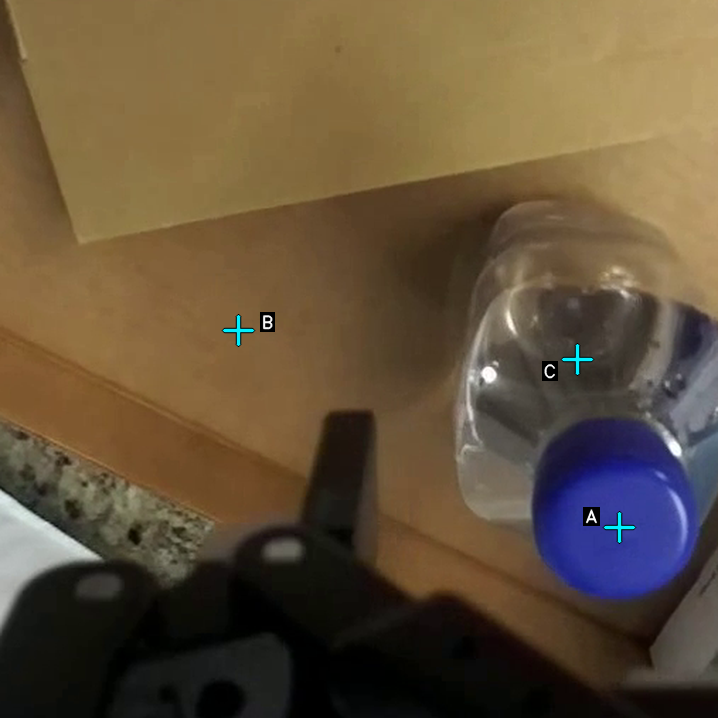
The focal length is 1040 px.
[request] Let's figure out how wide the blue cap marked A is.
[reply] ~0.030 m
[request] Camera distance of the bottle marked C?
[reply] ~0.223 m
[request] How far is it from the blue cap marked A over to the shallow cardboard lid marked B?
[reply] ~0.215 m
